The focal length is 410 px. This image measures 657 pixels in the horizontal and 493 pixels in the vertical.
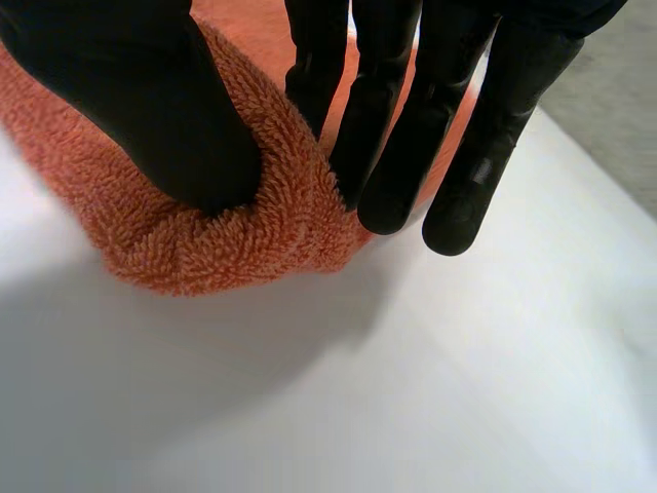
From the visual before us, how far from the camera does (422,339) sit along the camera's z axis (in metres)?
0.175

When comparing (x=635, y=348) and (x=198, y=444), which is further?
(x=635, y=348)

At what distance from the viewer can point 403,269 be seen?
0.193m

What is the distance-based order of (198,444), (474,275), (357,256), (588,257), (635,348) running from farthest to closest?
1. (588,257)
2. (635,348)
3. (474,275)
4. (357,256)
5. (198,444)

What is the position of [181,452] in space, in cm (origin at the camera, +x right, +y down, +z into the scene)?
(-4.0, 5.9, 11.3)

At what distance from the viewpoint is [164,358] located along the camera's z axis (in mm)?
121

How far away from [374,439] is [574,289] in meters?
0.212

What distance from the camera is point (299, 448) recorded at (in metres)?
0.125

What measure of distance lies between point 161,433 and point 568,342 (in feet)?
0.729

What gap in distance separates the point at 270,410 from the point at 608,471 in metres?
0.169

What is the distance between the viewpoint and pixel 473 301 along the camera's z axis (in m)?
0.209

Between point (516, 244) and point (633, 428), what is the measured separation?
0.119 meters

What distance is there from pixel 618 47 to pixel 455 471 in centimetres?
60.3

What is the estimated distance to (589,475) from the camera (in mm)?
179

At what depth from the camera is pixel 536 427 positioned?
18.0cm

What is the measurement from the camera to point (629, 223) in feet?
1.539

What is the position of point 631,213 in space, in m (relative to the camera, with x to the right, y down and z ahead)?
(0.391, -0.038, 0.510)

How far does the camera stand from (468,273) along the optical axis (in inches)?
8.68

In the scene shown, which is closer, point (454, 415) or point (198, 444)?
point (198, 444)

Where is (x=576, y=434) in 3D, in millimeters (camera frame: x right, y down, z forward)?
(119, 91, 190)

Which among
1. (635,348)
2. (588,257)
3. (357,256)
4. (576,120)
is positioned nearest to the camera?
(357,256)

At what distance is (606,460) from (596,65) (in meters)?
0.541

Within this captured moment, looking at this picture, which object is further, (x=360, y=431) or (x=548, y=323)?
(x=548, y=323)
